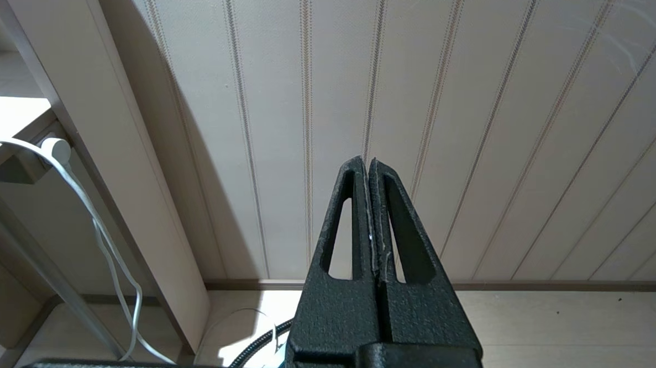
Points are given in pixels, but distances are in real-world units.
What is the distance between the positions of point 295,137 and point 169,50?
0.886 ft

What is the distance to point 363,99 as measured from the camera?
659mm

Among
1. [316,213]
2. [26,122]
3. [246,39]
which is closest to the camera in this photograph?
[26,122]

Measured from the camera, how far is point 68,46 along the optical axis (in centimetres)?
46.6

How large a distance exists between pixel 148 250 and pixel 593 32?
2.786 feet

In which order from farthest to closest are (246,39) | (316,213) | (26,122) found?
(316,213)
(246,39)
(26,122)

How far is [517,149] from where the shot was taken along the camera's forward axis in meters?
0.705

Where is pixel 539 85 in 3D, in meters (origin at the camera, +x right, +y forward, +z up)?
(0.370, 0.617, 0.172)

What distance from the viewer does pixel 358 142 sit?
28.50 inches

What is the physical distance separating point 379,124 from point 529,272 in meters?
0.634

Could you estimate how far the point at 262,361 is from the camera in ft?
3.075

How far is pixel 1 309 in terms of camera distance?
0.962m

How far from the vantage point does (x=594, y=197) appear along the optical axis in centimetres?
77.4

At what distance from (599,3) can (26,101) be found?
0.807 meters

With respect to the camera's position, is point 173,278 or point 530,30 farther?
point 173,278

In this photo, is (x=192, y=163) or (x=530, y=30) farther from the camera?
(x=192, y=163)

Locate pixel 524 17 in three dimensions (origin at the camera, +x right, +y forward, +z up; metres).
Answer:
(0.303, 0.546, 0.258)

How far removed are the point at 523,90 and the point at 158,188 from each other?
725 mm

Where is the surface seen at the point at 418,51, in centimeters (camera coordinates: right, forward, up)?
(15.0, 59.4, 22.2)

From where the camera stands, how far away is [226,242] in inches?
37.93

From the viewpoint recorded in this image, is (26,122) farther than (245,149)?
No

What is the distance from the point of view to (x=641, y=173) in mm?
723

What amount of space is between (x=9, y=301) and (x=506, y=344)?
1.312 metres
